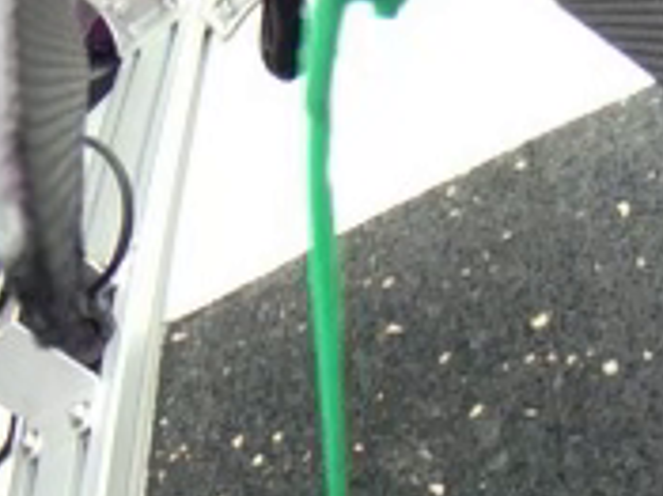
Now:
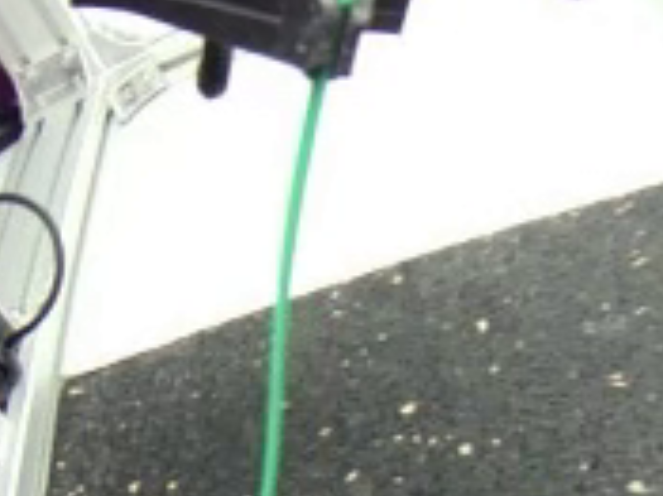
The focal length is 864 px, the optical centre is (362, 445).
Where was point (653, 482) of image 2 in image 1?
out of view
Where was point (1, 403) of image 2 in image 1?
[93, 361]
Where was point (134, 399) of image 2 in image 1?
[238, 339]
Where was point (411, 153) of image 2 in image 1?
[528, 19]
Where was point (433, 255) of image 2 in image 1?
[561, 131]
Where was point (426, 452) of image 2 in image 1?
[563, 374]
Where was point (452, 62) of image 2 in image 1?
out of view
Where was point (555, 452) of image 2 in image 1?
out of view
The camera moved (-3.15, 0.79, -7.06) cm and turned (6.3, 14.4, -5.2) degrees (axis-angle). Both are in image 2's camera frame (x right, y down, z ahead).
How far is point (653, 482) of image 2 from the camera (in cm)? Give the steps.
Match in image 1: out of view, so can't triangulate
Depth ≈ 31.5 cm
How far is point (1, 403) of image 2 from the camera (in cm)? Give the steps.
Match in image 1: (93, 361)
Lens distortion: too large to triangulate
Depth ≈ 43.5 cm
